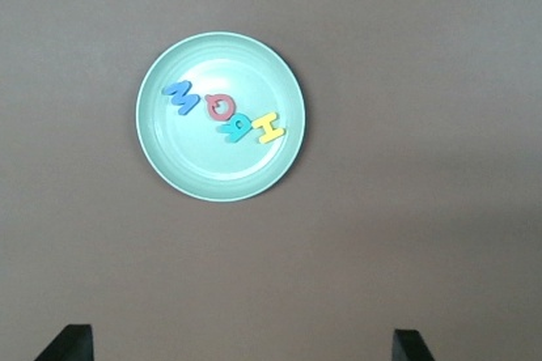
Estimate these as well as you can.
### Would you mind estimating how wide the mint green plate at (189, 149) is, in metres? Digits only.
0.199

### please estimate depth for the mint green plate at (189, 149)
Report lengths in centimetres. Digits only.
62.3

